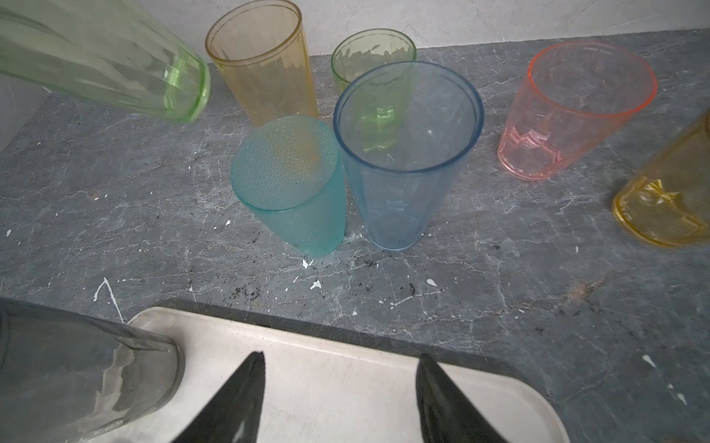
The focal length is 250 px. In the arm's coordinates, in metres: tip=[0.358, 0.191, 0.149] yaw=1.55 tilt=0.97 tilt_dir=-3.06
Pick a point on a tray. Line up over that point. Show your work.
Tray: at (338, 394)
Spot straight below the gripper: (360, 363)
Gap right in the picture: about -0.019 m
Gap up in the picture: about -0.021 m
Picture right, in the arm's axes = (cos(yaw), sin(yaw)) = (cos(1.55), sin(1.55)) = (0.021, 1.000)
Picture up, in the arm's axes = (-sin(yaw), cos(yaw)) = (-1.000, 0.021)
Move = gap right * picture right + gap up * picture up = -0.019 * (0.021, 1.000) + (-0.021) * (-1.000, 0.021) = (0.021, -0.019) m
Goal = tip + move = (0.358, 0.191) + (0.021, -0.019) = (0.379, 0.172) m
Length of the move = sqrt(0.021^2 + (-0.019)^2) = 0.028 m
Lined up before the move (within 0.02 m)? 0.028 >= 0.02, so no
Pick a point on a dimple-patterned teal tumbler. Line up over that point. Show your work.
Dimple-patterned teal tumbler: at (287, 167)
Spot straight below the gripper: (360, 363)
Gap right in the picture: about -0.038 m
Gap up in the picture: about 0.113 m
Picture right, in the arm's axes = (cos(yaw), sin(yaw)) = (cos(1.55), sin(1.55)) = (0.021, 1.000)
Picture up, in the arm's axes = (-sin(yaw), cos(yaw)) = (-1.000, 0.021)
Move = gap right * picture right + gap up * picture up = -0.038 * (0.021, 1.000) + 0.113 * (-1.000, 0.021) = (-0.114, -0.036) m
Goal = tip + move = (0.358, 0.191) + (-0.114, -0.036) = (0.244, 0.155) m
Length of the move = sqrt((-0.114)^2 + (-0.036)^2) = 0.120 m
Lined up before the move (within 0.02 m)? 0.120 >= 0.02, so no
